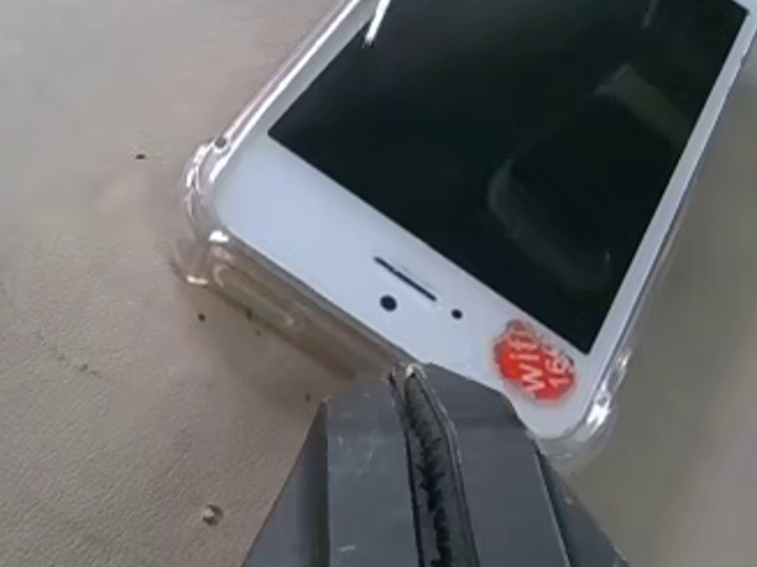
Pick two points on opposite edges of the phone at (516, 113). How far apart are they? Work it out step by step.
Physical size ~ 5.8 cm
Opposite edges: (322, 25), (687, 192)
Size in the image = sqrt((687 - 322)**2 + (192 - 25)**2) = 401 px
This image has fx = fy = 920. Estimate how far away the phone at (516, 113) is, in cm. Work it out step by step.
Depth = focal length * physical size / size in the image = 920 * 5.8 / 401 = 13.3 cm
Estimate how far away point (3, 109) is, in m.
0.11
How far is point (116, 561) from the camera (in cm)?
9.4
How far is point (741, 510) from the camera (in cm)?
12.3
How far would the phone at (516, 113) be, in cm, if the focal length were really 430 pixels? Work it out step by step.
Depth = focal length * physical size / size in the image = 430 * 5.8 / 401 = 6.2 cm
